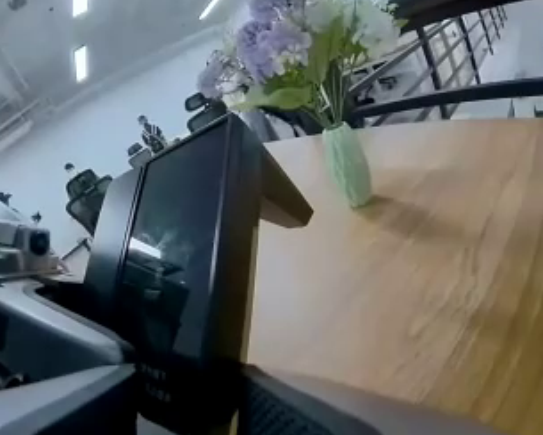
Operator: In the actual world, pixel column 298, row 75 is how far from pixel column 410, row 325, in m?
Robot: Around 0.286 m.
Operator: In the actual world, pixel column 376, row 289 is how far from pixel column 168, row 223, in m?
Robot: Around 0.254 m.
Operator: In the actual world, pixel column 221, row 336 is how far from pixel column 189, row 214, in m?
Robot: Around 0.050 m.
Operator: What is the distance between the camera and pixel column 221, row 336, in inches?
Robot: Around 3.7 in.
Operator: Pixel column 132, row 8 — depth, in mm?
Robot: Around 3457 mm.
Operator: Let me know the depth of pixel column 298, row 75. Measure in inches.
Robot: Around 12.2 in.
